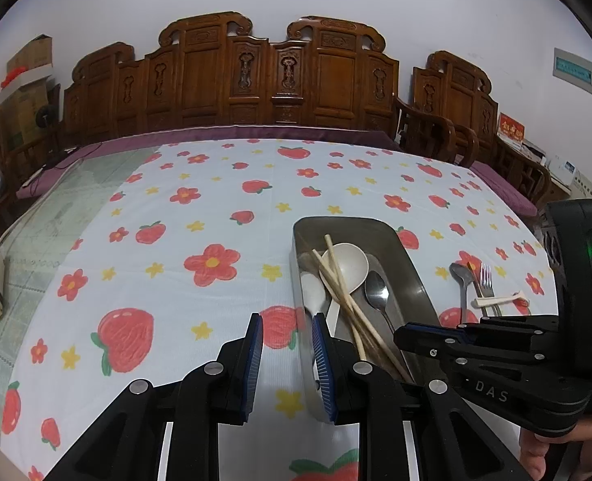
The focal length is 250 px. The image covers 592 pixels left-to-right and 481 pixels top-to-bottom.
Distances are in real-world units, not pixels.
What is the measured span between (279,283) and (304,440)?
17.0 centimetres

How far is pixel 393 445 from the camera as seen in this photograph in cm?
4.3

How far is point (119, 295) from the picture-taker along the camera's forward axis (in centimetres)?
24.0

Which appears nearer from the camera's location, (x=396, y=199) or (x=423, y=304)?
(x=423, y=304)

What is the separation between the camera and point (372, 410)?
0.057 meters

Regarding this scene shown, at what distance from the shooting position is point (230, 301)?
25.4cm

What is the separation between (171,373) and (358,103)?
1.376 meters

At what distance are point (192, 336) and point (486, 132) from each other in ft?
6.176

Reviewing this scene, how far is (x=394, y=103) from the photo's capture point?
114.3 centimetres

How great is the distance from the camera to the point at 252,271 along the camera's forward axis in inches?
11.35

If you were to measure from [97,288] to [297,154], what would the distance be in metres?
0.496

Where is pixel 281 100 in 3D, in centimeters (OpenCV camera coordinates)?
(-7.0, -72.5, 114.6)

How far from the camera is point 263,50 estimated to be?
1.015 metres

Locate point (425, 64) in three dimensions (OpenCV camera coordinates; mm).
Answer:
(769, -1059, 1058)

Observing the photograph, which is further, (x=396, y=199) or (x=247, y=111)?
(x=247, y=111)

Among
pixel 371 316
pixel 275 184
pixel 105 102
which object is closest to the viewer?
pixel 371 316

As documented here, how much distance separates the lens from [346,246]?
0.287 m

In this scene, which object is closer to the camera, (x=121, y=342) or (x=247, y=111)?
(x=121, y=342)

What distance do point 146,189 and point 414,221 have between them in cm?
50.6

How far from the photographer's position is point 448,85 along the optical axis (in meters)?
1.086

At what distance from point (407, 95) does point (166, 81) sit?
1355 millimetres

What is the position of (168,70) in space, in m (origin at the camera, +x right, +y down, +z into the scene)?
(-0.680, -0.950, 1.006)

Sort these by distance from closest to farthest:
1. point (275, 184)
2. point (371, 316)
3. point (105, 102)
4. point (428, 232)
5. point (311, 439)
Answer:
1. point (311, 439)
2. point (371, 316)
3. point (428, 232)
4. point (275, 184)
5. point (105, 102)
